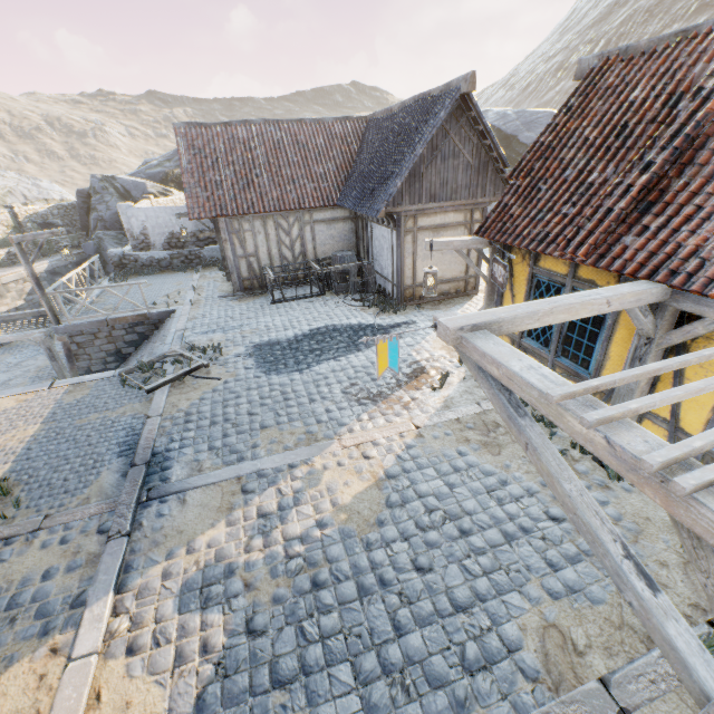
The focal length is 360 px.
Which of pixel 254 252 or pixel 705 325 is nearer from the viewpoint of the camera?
pixel 705 325

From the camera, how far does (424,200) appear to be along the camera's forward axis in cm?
1066

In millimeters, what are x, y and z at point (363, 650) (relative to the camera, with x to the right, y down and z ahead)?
(63, 3011, 3656)

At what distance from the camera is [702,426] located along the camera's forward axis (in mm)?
4402

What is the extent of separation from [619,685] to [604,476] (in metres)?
2.75

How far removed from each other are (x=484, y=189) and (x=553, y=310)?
29.5 ft

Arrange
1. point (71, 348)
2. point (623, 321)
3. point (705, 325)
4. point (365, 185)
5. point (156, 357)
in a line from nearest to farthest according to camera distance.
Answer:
1. point (705, 325)
2. point (623, 321)
3. point (156, 357)
4. point (365, 185)
5. point (71, 348)

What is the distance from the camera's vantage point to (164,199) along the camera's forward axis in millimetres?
24375

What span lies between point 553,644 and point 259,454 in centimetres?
470

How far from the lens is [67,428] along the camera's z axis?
727 cm

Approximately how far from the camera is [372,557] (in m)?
4.51

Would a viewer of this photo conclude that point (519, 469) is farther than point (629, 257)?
Yes

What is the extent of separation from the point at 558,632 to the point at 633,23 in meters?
110

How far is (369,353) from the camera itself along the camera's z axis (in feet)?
30.5

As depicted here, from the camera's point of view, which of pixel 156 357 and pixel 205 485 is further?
pixel 156 357

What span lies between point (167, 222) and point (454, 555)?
19678mm

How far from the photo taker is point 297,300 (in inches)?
520

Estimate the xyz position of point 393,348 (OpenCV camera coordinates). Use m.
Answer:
(0.39, -0.09, 3.87)

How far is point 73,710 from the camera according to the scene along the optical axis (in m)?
3.34

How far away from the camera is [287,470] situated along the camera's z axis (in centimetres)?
589

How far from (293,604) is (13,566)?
3.84 metres

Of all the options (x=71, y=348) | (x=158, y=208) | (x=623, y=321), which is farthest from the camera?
(x=158, y=208)

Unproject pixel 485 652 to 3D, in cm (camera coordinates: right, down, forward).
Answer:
(130, 297, 359)
